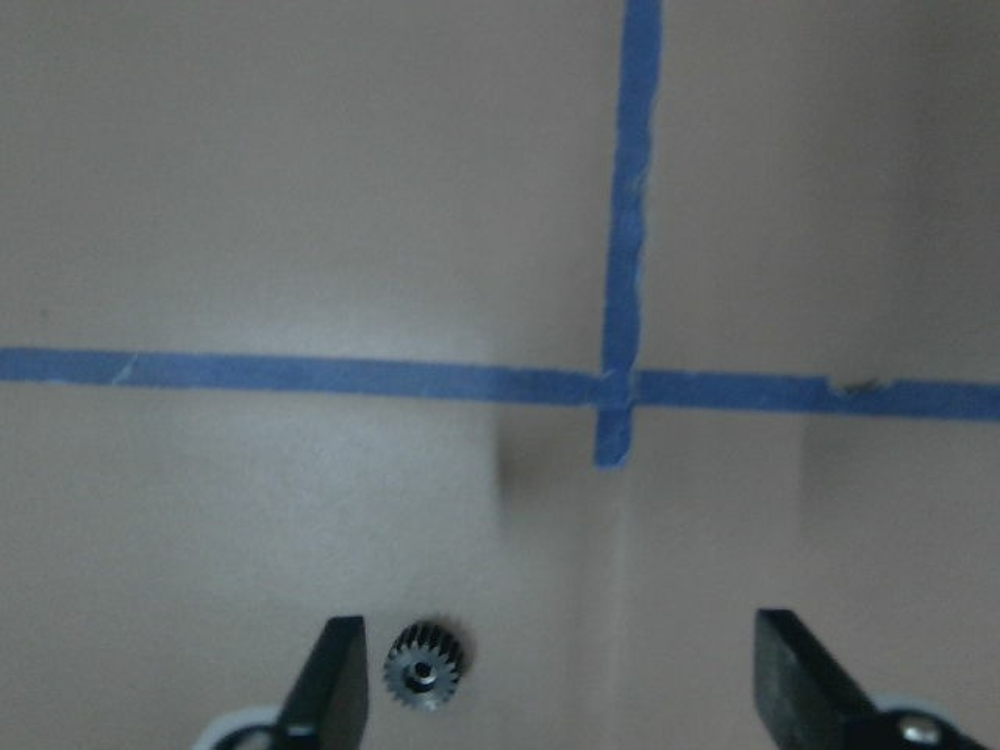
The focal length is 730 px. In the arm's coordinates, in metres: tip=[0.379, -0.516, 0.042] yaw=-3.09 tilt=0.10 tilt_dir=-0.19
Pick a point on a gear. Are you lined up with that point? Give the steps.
Gear: at (425, 657)
Where the gripper would land: (560, 564)
Offset right in the image ≈ -0.037 m
Offset up in the image ≈ -0.024 m
Image right, in the arm's axes = (cos(yaw), sin(yaw)) = (cos(-3.09), sin(-3.09)) = (-0.999, -0.052)
Image up, in the arm's axes = (-sin(yaw), cos(yaw)) = (0.052, -0.999)
Move = offset right × image right + offset up × image up = -0.037 × (-0.999, -0.052) + (-0.024) × (0.052, -0.999) = (0.036, 0.026) m
Goal = tip + move = (0.379, -0.516) + (0.036, 0.026) = (0.415, -0.490) m
Distance to move = √(0.036² + 0.026²) = 0.044 m
Lined up (within 0.02 m)? 0.044 ≥ 0.02, so no
